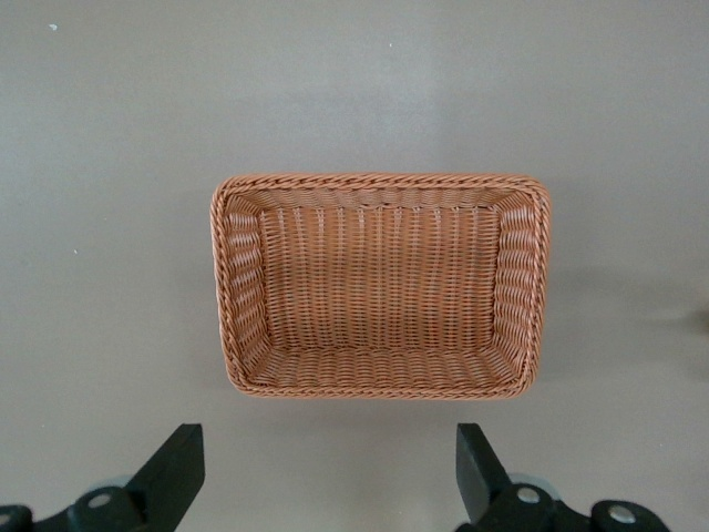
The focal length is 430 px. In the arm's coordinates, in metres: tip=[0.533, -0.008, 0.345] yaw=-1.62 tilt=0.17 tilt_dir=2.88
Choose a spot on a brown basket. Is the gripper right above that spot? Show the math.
Brown basket: pixel (368, 285)
Going straight down, the gripper lands at: (359, 249)
Offset right in the picture ≈ 0.010 m
Offset up in the picture ≈ -0.044 m
Picture right, in the arm's axes = (cos(yaw), sin(yaw)) = (cos(-1.62), sin(-1.62)) = (-0.049, -0.999)
Picture up, in the arm's axes = (-sin(yaw), cos(yaw)) = (0.999, -0.049)
Move = offset right × picture right + offset up × picture up = 0.010 × (-0.049, -0.999) + (-0.044) × (0.999, -0.049) = (-0.044, -0.008) m
Target = tip + move = (0.533, -0.008) + (-0.044, -0.008) = (0.489, -0.016) m
Distance to move = √((-0.044)² + (-0.008)²) = 0.045 m
Lined up (within 0.02 m)? 0.045 ≥ 0.02, so no
